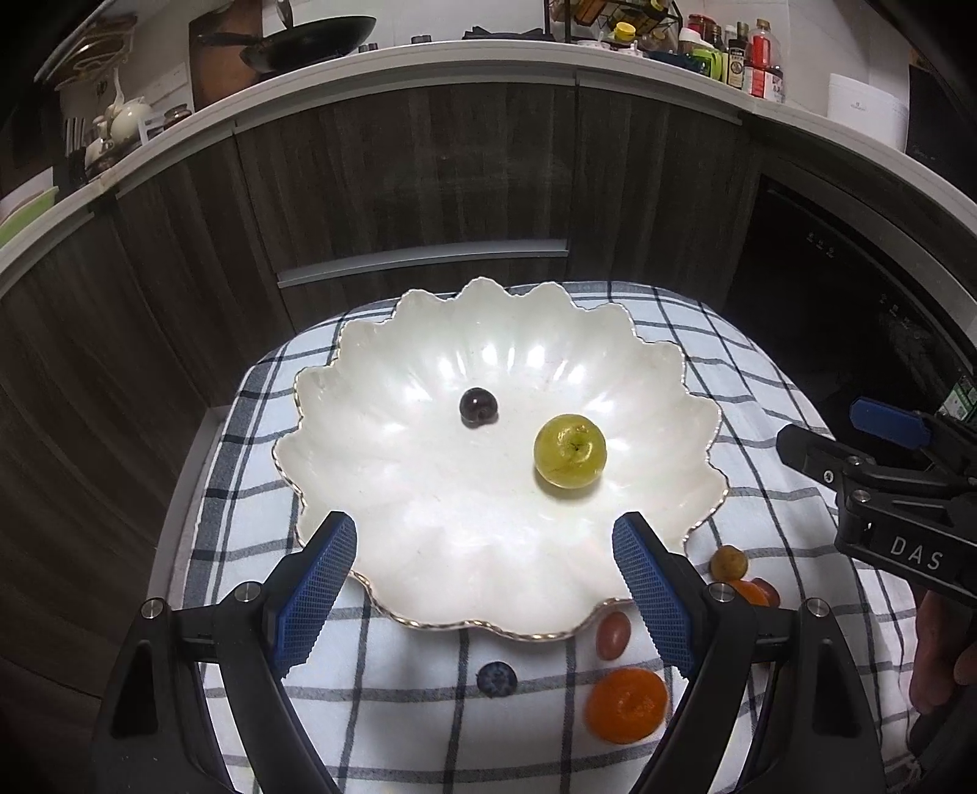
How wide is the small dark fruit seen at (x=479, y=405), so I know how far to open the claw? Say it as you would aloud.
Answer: three centimetres
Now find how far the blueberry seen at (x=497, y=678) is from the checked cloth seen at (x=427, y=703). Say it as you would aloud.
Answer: four centimetres
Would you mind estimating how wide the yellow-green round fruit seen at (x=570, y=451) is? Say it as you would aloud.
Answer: five centimetres
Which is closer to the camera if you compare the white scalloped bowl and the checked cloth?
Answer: the checked cloth
